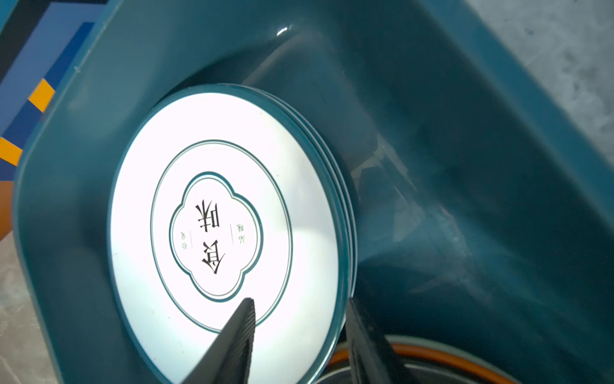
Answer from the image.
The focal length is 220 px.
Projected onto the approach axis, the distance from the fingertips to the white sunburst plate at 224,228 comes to 5 centimeters.
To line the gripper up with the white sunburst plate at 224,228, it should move 5 centimeters left and 1 centimeter up.
